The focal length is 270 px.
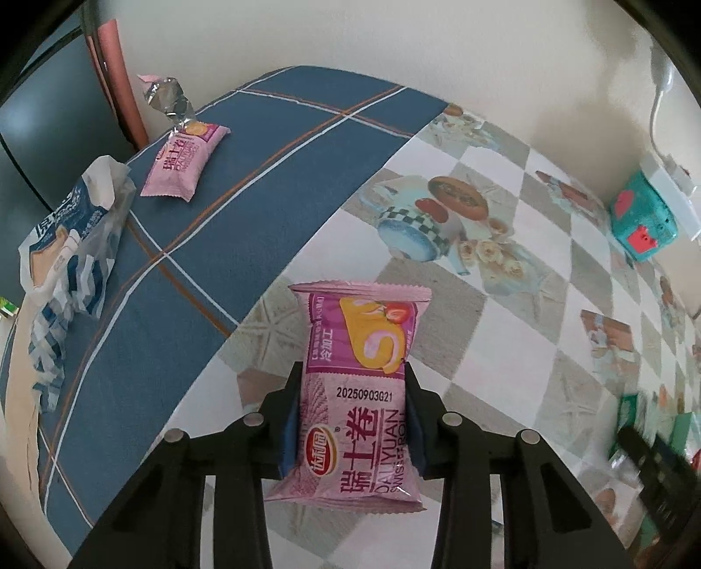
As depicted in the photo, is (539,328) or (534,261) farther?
(534,261)

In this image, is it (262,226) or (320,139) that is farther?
(320,139)

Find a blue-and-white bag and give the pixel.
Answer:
(66,237)

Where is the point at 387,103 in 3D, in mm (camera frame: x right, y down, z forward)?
(46, -237, 257)

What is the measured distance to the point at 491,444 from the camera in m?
0.066

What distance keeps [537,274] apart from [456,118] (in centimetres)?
21.7

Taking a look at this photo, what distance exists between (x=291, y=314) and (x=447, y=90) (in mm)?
355

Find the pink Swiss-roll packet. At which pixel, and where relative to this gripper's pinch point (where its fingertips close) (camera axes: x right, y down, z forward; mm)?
(357,394), offset (3, -3, -42)

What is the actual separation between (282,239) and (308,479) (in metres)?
0.138

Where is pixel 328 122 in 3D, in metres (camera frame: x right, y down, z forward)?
(-0.021, -0.180, 0.229)

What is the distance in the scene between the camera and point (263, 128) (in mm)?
224

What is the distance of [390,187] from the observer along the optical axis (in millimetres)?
190

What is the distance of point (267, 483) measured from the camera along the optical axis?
0.103 metres

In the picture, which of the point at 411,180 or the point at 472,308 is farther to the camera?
the point at 411,180

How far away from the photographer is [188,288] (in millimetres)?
149

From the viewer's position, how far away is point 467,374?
0.136m

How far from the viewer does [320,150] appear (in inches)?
8.18

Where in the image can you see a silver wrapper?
[169,96]

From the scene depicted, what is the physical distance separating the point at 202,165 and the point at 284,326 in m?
0.160

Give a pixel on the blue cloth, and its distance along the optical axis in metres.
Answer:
[263, 145], 0.211 metres

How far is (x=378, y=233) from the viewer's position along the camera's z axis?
171 mm
